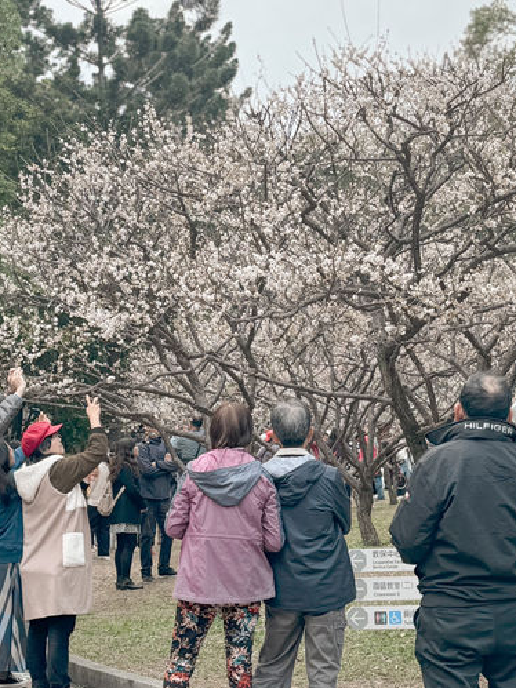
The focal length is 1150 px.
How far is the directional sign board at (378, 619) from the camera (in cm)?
642.2
